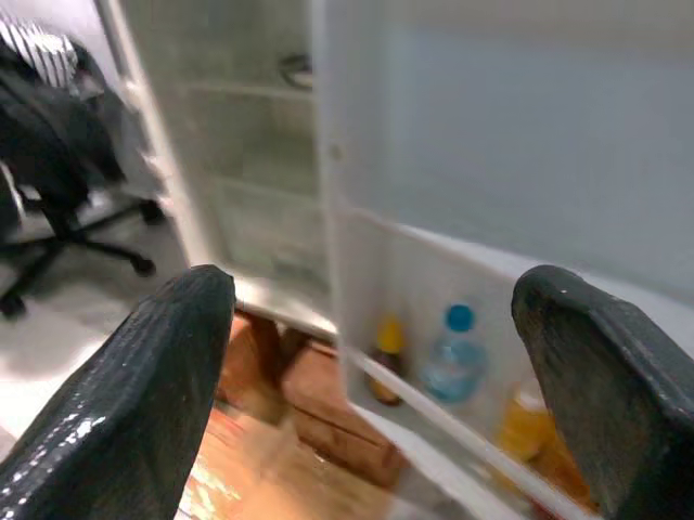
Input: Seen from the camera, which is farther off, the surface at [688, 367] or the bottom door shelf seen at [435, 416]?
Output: The bottom door shelf seen at [435, 416].
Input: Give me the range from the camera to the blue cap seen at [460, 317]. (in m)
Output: Approximately 0.467 m.
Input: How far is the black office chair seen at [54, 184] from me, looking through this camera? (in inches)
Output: Approximately 39.6 in.
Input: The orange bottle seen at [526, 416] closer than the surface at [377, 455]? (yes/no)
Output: Yes.
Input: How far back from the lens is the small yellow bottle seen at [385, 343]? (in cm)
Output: Approximately 56.3 cm.
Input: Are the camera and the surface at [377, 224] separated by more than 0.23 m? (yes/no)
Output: Yes.
